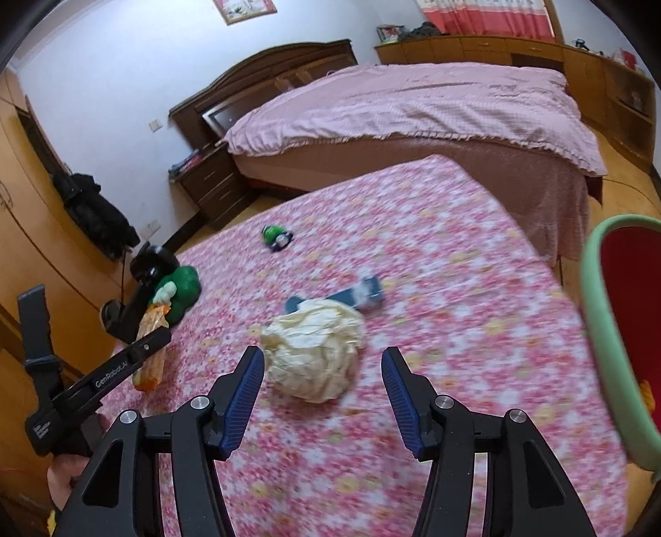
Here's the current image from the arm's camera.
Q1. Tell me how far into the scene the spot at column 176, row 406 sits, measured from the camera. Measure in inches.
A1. 7.4

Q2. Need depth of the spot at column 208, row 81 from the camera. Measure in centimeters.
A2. 153.0

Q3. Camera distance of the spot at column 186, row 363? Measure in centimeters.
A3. 22.3

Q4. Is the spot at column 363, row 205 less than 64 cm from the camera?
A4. Yes.

